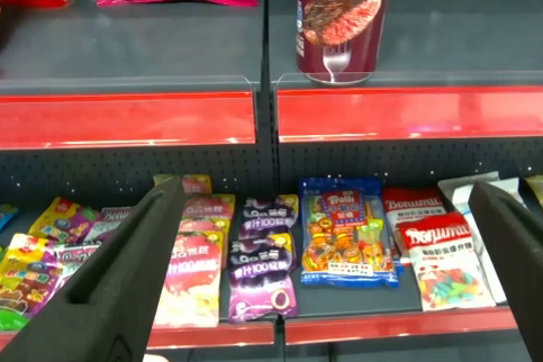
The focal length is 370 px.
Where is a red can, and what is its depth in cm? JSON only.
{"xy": [338, 23], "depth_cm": 24.3}
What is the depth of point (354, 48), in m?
0.25
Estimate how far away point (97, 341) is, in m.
0.07
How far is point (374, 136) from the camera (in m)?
0.28
